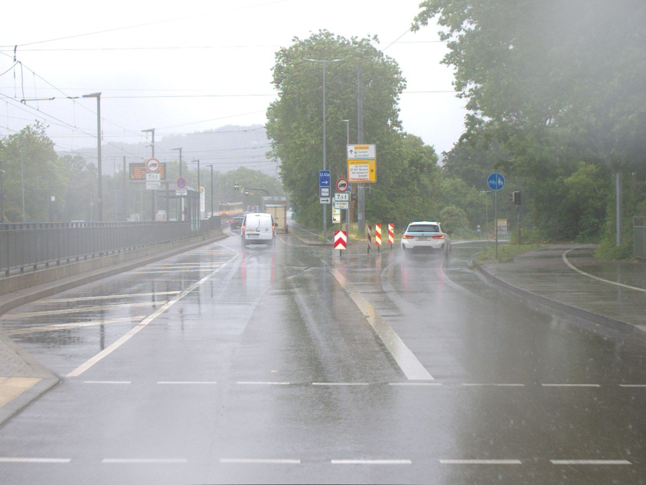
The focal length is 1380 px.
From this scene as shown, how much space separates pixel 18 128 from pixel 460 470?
14.6 feet

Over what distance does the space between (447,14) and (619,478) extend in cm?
3182

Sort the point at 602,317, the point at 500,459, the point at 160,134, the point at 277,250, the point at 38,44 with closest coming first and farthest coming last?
the point at 500,459, the point at 38,44, the point at 602,317, the point at 160,134, the point at 277,250

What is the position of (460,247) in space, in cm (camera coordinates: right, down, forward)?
(544, 22, 5482)

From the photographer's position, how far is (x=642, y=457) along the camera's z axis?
899cm

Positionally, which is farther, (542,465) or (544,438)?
(544,438)

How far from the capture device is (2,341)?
1547 cm

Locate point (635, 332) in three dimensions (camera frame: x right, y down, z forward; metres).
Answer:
(4.17, 1.20, 18.56)

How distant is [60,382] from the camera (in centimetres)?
1245

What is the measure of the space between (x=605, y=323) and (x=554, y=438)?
1065cm

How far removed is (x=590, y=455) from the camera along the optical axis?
29.9 ft

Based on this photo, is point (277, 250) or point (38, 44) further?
point (277, 250)

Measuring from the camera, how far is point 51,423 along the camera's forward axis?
10.1 meters

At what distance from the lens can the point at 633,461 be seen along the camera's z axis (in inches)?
346

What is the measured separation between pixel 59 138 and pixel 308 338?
46.3 meters

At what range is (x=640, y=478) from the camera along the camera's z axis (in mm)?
8248

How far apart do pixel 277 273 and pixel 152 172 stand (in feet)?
52.8

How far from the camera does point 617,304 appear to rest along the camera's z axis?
21984 mm

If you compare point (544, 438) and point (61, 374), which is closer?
point (544, 438)

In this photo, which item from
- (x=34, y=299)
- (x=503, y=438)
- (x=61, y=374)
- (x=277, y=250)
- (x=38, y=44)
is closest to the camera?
(x=503, y=438)

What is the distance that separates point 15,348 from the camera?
47.9 feet

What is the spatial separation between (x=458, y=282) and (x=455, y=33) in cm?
1311

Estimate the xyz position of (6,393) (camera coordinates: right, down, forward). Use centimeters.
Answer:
(-266, 126, 1160)
